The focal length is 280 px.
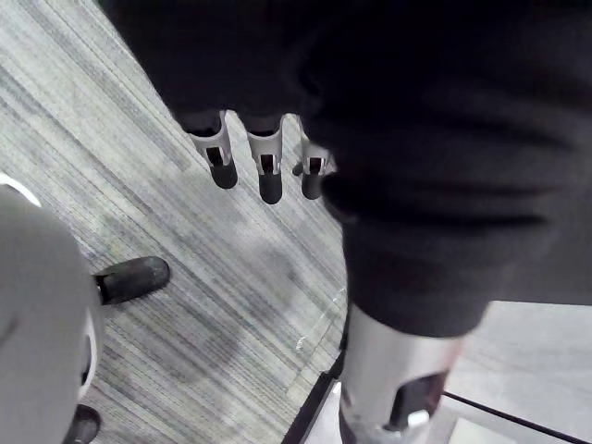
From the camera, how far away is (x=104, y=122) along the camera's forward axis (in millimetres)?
531

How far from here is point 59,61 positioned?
20.00 inches

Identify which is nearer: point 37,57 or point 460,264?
point 460,264

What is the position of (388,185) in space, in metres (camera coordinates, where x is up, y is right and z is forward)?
(0.012, 0.022, 0.074)

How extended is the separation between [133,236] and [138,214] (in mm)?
44

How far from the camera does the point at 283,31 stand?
0.063 m

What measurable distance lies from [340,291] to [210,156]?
1.994ft

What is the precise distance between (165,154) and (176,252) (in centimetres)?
19.8

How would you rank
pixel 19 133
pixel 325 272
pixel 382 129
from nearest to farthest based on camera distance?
pixel 382 129, pixel 19 133, pixel 325 272

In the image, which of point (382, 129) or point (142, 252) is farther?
point (142, 252)

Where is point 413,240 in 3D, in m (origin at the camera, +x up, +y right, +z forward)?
(-0.003, 0.029, 0.073)

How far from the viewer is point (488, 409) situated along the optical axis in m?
0.402

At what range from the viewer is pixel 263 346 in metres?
0.625

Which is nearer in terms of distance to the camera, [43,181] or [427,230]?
[427,230]

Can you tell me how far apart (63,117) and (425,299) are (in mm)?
674

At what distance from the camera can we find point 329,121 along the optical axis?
0.076m

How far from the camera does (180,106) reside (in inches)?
3.70

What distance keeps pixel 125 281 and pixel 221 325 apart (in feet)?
0.671

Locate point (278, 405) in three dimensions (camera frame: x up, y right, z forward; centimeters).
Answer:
(-39.6, -5.6, 63.5)

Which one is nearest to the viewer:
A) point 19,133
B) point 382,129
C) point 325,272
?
point 382,129

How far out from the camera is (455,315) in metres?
0.083

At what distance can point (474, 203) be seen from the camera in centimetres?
6.5

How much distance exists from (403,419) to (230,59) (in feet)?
0.447
